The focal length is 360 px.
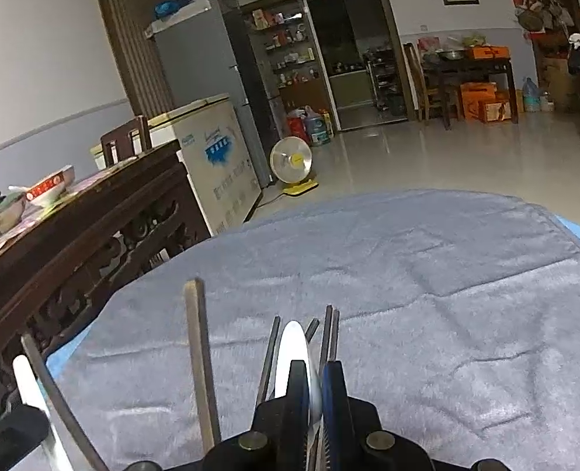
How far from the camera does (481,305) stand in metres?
0.347

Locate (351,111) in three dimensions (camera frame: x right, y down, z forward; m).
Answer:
(0.896, -1.872, 5.089)

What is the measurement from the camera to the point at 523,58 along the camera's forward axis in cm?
350.4

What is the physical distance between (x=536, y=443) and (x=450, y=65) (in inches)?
158.91

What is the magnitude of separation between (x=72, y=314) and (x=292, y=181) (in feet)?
7.597

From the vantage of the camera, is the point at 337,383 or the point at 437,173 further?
the point at 437,173

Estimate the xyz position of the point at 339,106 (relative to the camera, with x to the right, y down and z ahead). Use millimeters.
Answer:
(700, -1926, 5057)

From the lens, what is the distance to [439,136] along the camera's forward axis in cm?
330.2

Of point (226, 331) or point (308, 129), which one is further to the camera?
point (308, 129)

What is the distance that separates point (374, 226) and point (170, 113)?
4.830ft

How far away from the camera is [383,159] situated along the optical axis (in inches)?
120.69

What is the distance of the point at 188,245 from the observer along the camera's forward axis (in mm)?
1004

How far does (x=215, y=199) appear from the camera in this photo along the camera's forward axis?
2072 millimetres

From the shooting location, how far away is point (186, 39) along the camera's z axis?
102.19 inches

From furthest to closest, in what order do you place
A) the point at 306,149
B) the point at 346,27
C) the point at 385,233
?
the point at 346,27 > the point at 306,149 > the point at 385,233

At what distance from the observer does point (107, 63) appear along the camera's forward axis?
2124mm

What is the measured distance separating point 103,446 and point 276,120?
11.887ft

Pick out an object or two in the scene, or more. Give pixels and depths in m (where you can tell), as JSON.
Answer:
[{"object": "pale spoon bowl", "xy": [293, 349]}, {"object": "wider flat stick", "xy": [200, 349], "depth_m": 0.122}]
